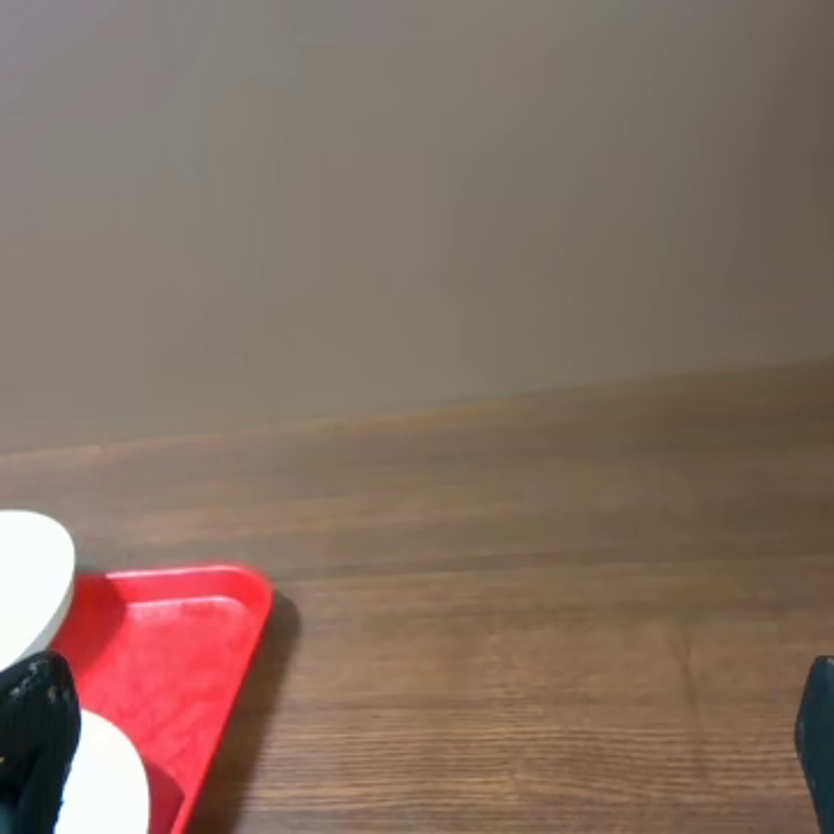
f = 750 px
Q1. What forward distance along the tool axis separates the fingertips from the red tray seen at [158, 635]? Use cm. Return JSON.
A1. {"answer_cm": 24.9}

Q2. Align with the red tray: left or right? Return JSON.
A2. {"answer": "left"}

